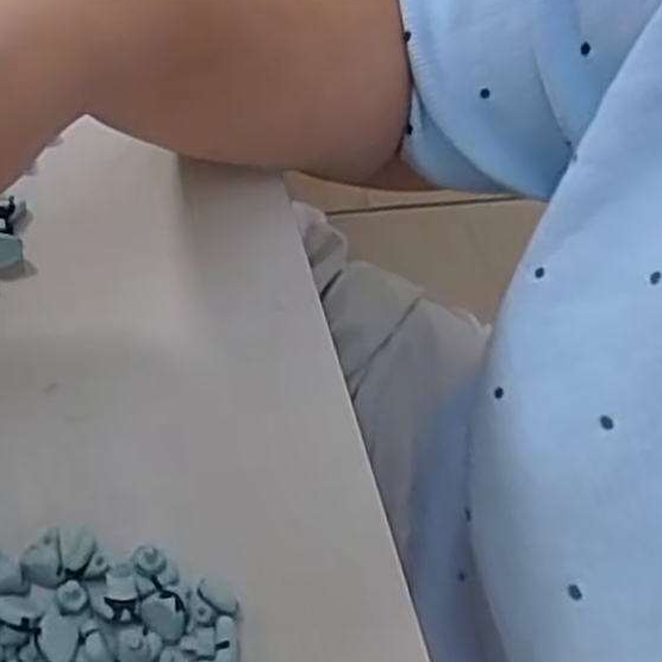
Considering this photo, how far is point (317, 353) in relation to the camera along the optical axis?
307mm

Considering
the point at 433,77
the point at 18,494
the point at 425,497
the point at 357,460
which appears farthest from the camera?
the point at 425,497

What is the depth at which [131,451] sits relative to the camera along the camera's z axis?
276 mm

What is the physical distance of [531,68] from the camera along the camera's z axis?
32.2 cm

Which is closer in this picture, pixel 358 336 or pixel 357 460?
pixel 357 460

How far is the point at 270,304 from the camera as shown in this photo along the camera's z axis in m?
0.313

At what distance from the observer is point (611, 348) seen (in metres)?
0.278

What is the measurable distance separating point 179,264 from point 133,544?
0.095m

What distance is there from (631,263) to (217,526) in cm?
13.9

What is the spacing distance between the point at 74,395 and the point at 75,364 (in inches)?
0.47

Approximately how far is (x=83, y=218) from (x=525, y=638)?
187mm

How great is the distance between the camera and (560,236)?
0.989 ft

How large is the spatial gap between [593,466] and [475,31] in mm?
150

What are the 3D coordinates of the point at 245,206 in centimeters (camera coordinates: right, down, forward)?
(-3.1, -4.5, 33.1)

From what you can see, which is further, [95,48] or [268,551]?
[268,551]

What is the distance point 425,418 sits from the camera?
1.508 ft

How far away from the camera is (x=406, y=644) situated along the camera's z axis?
0.267 meters

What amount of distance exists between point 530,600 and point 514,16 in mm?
184

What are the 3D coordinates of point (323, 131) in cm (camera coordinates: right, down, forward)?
(-0.3, -7.3, 33.2)

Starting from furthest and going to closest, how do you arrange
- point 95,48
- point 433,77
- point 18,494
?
point 433,77 → point 18,494 → point 95,48

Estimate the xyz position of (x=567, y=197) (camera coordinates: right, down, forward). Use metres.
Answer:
(0.071, -0.043, 0.299)

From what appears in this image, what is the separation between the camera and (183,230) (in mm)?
315

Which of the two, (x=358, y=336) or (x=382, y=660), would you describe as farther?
(x=358, y=336)
